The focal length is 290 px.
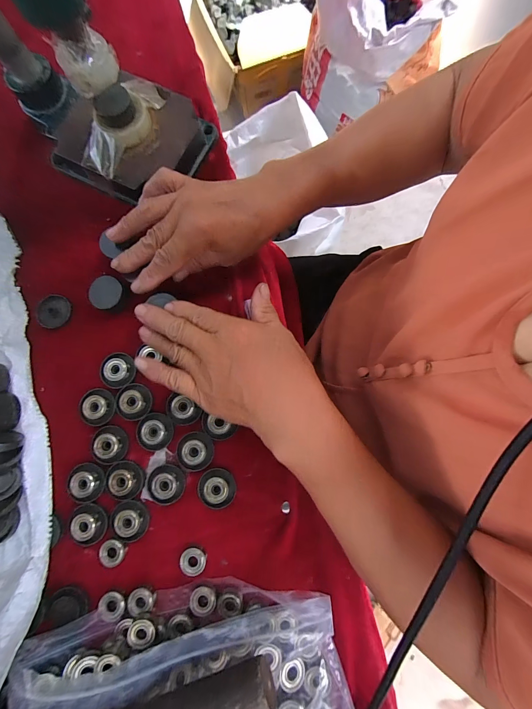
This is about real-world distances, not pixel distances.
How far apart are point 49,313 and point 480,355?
36.2cm

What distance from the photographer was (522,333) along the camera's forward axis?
0.573 ft

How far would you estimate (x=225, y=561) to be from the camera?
9.54 inches

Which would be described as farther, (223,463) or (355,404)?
(355,404)

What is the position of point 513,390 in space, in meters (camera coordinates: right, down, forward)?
(0.141, 0.020, 0.164)

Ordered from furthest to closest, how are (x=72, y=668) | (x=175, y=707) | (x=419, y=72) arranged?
(x=419, y=72) → (x=72, y=668) → (x=175, y=707)

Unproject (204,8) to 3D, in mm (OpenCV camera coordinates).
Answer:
(-226, -1273, 1062)

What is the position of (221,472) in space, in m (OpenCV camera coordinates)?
(-0.039, 0.103, 0.252)

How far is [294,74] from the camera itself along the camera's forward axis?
106.4 cm

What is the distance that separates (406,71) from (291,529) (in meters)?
1.087

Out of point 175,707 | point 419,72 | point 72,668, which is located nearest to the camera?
point 175,707

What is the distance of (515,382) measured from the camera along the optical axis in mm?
165

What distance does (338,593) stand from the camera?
23.4cm

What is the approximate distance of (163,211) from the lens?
249 mm

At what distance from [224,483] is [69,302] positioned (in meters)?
0.228

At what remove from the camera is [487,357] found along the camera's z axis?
18.1 cm

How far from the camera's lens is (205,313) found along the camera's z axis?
24.1cm

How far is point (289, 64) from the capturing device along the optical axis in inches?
40.38

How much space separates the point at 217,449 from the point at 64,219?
0.284 meters

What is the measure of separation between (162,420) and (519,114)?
33.2 centimetres

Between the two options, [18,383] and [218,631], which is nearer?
[218,631]

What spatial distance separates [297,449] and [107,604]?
0.712 feet

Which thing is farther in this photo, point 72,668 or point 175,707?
point 72,668
